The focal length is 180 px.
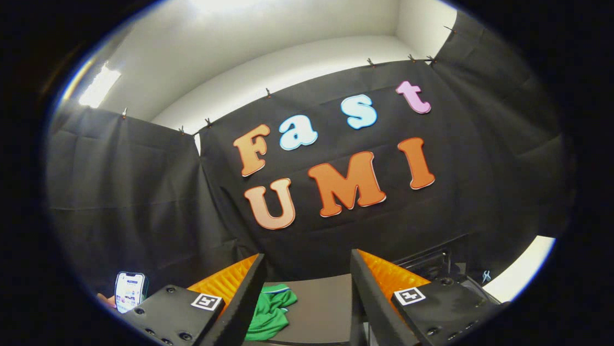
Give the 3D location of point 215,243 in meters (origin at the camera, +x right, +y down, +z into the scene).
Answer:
(-0.606, 0.524, 0.988)

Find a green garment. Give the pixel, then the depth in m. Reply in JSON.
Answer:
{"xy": [269, 314], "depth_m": 0.266}

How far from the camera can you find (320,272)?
0.960m

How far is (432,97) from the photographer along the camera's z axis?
0.893m

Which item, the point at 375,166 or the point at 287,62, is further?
the point at 287,62

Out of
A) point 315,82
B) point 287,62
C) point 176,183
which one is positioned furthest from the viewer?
point 287,62

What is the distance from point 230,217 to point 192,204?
0.965 feet

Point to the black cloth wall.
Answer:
[131, 197]

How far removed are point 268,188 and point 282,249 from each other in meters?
0.461

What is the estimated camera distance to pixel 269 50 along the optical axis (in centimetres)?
152.7

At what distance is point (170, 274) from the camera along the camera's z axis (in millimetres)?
589

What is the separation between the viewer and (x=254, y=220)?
1.115 meters

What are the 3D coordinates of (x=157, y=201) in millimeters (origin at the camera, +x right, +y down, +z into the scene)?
(-855, 171, 746)

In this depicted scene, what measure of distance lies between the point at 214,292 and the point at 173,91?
260.2 centimetres

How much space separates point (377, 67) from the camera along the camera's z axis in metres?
1.020

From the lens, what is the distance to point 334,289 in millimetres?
393

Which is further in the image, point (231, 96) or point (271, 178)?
point (231, 96)

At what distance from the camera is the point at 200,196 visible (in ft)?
3.498

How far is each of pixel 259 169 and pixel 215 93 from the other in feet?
3.818

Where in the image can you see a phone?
(130, 290)

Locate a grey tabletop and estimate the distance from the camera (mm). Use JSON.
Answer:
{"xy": [324, 307], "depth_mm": 308}
